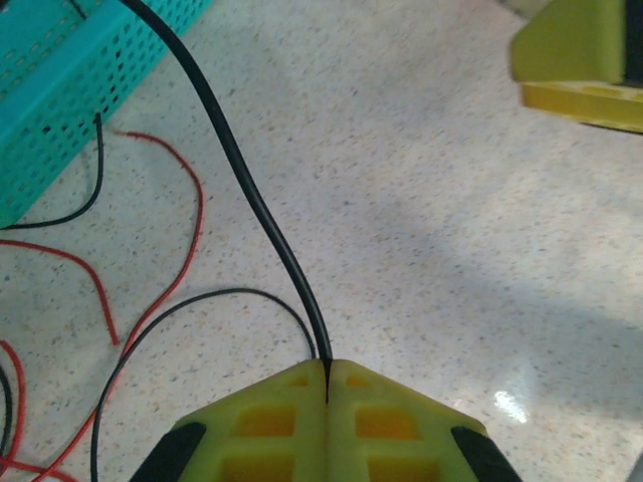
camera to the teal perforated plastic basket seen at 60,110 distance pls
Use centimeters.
21.7 cm
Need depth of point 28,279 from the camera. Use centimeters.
24.9 cm
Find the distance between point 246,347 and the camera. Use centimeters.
26.2 cm
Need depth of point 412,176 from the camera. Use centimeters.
32.1 cm
